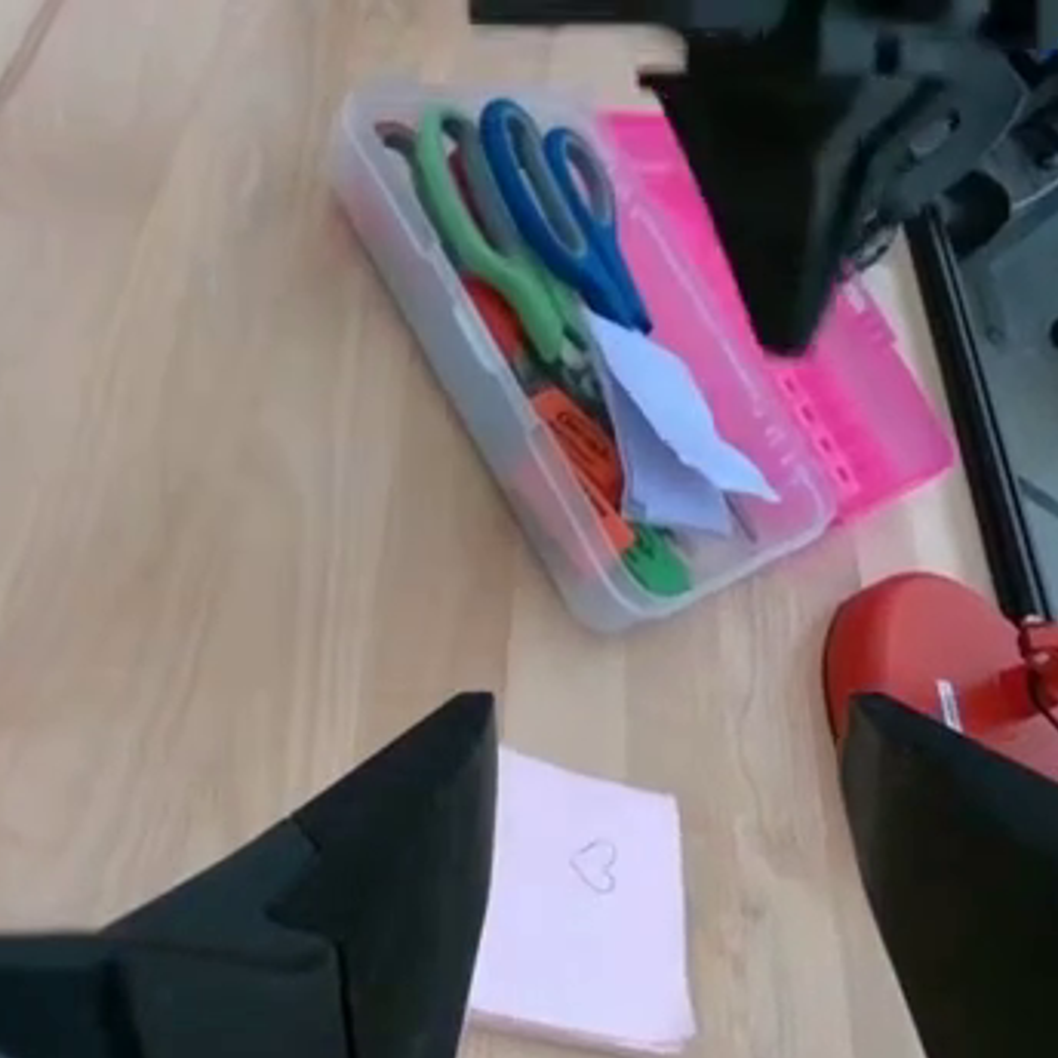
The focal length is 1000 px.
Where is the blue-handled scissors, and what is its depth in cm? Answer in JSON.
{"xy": [548, 173], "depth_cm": 37.3}
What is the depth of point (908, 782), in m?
0.088
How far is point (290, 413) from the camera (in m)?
0.309
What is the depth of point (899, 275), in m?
0.645
